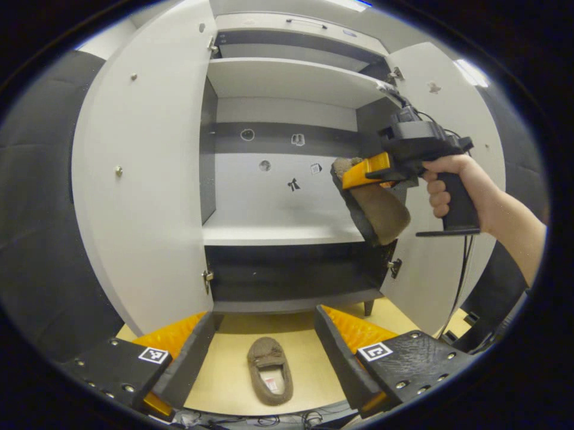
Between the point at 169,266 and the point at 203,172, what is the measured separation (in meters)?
0.26

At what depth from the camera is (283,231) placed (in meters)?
0.40

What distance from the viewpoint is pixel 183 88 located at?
18.3 centimetres

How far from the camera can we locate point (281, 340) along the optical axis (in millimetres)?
391

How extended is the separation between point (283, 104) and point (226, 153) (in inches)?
9.76

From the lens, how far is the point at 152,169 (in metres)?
0.15

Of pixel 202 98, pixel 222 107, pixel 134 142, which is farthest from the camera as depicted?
pixel 222 107

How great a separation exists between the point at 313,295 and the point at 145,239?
430mm

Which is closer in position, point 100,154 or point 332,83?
point 100,154

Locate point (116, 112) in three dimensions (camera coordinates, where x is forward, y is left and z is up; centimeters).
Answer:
(7.5, 11.7, 8.7)

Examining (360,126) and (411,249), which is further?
(360,126)

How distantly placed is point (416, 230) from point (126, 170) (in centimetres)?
47.2

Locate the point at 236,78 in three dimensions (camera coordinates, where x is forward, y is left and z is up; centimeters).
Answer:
(35.8, 10.9, 40.1)

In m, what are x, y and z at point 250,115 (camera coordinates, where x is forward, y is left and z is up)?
(0.484, 0.096, 0.334)

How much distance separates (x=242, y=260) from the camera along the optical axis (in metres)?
0.57

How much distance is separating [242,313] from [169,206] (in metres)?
0.34

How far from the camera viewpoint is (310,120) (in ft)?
1.71

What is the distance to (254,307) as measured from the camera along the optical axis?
404mm

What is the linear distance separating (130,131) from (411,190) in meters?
0.48

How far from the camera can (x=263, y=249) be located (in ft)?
1.89

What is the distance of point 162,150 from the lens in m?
0.17

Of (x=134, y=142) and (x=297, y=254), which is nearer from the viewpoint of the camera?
(x=134, y=142)

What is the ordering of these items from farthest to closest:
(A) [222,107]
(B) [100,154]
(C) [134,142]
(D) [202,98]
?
(A) [222,107]
(D) [202,98]
(C) [134,142]
(B) [100,154]
